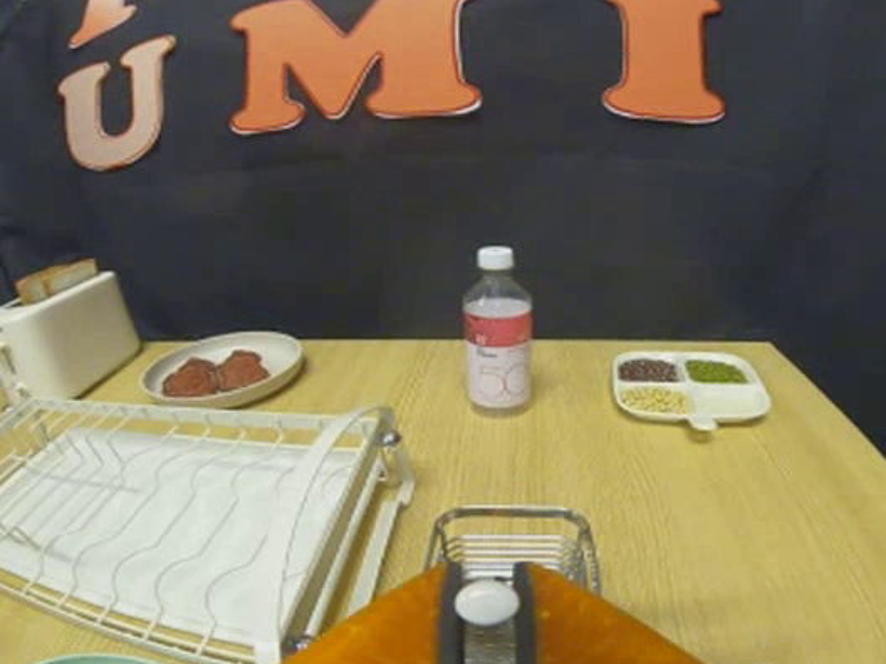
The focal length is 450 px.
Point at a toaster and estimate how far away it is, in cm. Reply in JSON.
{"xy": [57, 341], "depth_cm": 45.6}
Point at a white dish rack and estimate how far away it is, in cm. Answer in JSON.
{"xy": [161, 522], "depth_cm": 30.4}
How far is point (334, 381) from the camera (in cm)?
52.1
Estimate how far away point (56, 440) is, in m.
0.392
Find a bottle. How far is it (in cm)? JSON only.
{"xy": [497, 304], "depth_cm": 39.0}
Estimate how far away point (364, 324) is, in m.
0.711
